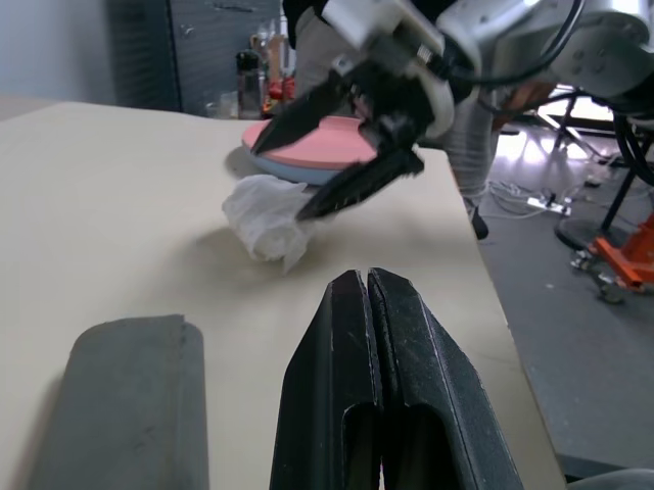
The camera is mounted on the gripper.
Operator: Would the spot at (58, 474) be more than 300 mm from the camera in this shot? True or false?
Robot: false
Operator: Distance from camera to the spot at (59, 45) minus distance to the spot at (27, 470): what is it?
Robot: 696 mm
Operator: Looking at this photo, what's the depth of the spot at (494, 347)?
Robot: 241 mm
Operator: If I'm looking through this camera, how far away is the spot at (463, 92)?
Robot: 245 mm
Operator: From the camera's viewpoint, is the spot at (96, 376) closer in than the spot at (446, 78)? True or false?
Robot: true
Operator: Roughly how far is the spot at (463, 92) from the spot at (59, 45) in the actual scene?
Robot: 966 mm
